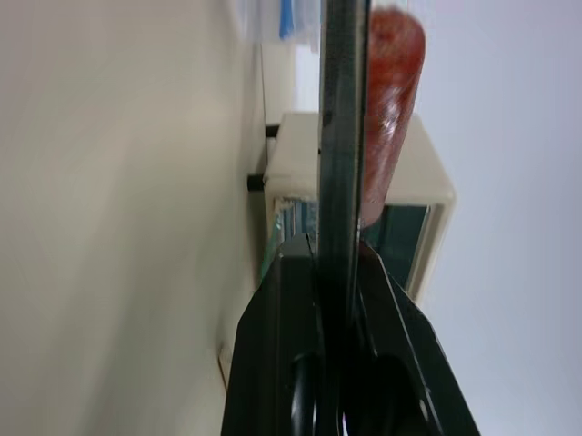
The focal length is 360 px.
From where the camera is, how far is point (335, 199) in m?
0.062

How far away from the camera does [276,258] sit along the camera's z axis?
0.073 meters

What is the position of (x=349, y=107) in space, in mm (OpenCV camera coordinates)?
(10, -18, 58)

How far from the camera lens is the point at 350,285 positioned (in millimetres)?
64

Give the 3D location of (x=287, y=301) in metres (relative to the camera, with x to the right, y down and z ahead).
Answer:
(-0.001, 0.014, 0.061)

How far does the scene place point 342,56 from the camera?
2.26 inches

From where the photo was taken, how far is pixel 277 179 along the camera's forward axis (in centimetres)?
25.4

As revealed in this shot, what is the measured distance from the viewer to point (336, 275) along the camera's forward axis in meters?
0.064

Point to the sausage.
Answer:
(393,109)

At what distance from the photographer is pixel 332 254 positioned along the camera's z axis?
6.4 centimetres

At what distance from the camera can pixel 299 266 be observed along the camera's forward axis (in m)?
0.069

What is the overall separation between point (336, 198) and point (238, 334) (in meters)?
0.029

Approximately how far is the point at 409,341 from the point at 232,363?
2.9 centimetres
